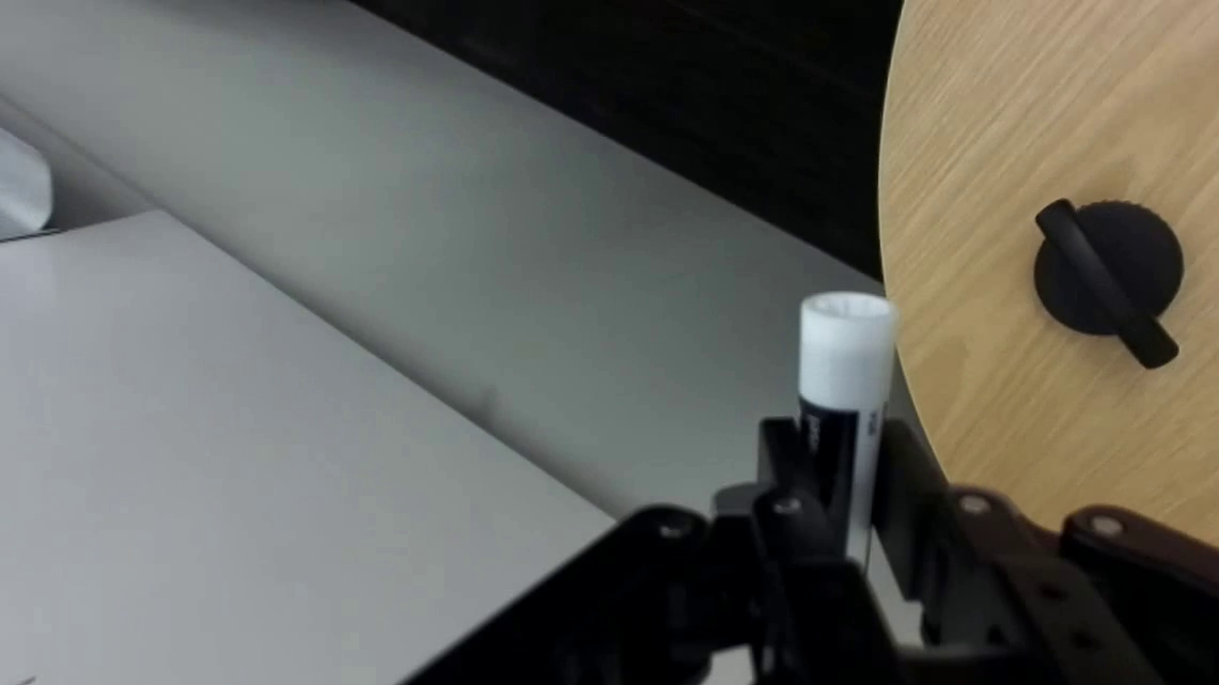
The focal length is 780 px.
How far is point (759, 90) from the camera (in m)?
1.203
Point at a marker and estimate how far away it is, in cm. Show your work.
Location: (847, 318)
Endpoints: (838, 522), (850, 292)
Apparent size = √((850 − 838)² + (522 − 292)²) = 230 px
Physical size ≈ 4.5 cm
Distance = focal length × physical size ÷ apparent size = 780 × 4.5 ÷ 230 = 15.3 cm
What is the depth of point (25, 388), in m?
0.384
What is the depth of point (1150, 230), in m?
0.393
